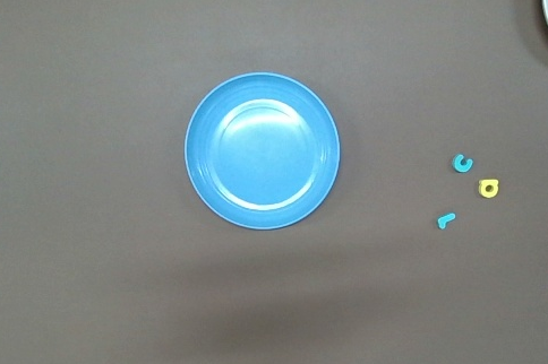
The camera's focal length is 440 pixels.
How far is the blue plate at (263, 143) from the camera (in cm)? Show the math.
Real size ≈ 19.7 cm
Edge pixels: (262, 74), (262, 228)
Size in pixels = 228 - 74 = 154 px
Depth = focal length × real size / size in pixels = 440 × 19.7 / 154 = 56.3 cm
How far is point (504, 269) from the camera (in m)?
0.63
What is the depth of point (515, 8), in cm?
56.2
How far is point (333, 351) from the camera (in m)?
0.65
